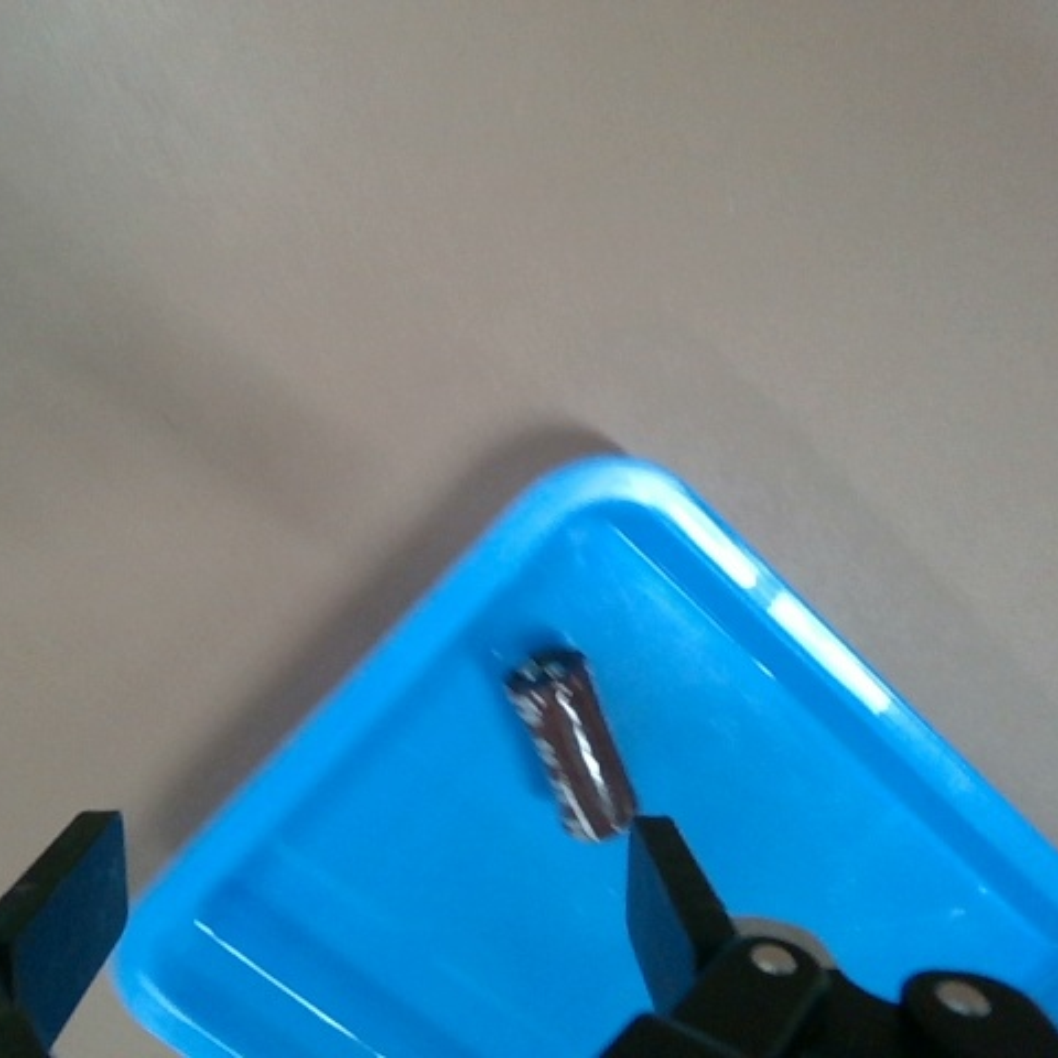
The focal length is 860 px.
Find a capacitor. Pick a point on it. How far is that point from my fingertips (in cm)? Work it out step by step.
Where the fingertips would meet: pixel (376, 861), depth ≈ 16.4 cm
Capacitor: pixel (567, 743), depth ≈ 28.3 cm
Ahead = object depth - fingertip depth = 28.3 - 16.4 = 11.9 cm
Right of the fingertips ≈ 5.6 cm
Down from the fingertips ≈ 0.6 cm
Total distance = sqrt(ahead^2 + right^2 + down^2) = sqrt(11.9^2 + 5.6^2 + 0.6^2) = 13.2 cm
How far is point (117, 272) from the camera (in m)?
0.269
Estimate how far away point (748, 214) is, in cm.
27.4
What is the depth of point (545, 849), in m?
0.322
